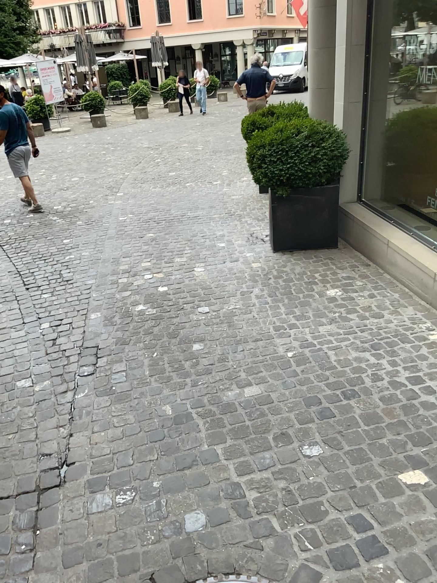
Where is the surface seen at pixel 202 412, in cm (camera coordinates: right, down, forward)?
(-8, 65, 248)

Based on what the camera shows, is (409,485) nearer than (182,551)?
No

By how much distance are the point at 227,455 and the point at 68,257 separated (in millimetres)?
3298

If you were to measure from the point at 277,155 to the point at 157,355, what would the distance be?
2104 mm

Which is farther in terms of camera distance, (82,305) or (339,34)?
(339,34)

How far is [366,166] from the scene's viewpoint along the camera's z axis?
463 centimetres

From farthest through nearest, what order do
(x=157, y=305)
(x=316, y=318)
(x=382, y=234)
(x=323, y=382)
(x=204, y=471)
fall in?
(x=382, y=234) > (x=157, y=305) > (x=316, y=318) > (x=323, y=382) > (x=204, y=471)

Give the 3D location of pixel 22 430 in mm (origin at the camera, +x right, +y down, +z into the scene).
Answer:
(-987, 736, 2463)

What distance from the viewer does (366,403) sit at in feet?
7.87

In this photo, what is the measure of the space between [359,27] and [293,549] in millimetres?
4033

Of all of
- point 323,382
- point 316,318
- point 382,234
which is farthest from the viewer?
point 382,234

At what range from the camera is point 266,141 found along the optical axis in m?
4.33

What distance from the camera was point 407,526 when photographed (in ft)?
5.73

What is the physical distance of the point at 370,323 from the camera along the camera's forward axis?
10.3ft

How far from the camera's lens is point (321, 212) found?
443 centimetres

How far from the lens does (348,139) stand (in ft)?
14.7

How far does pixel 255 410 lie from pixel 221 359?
0.54 meters

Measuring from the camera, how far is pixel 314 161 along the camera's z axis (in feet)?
13.6

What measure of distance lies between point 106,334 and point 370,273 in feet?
6.96

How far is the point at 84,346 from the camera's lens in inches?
128

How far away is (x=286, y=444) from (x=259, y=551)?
550mm

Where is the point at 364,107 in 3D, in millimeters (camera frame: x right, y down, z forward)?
(1333, -1617, 4418)
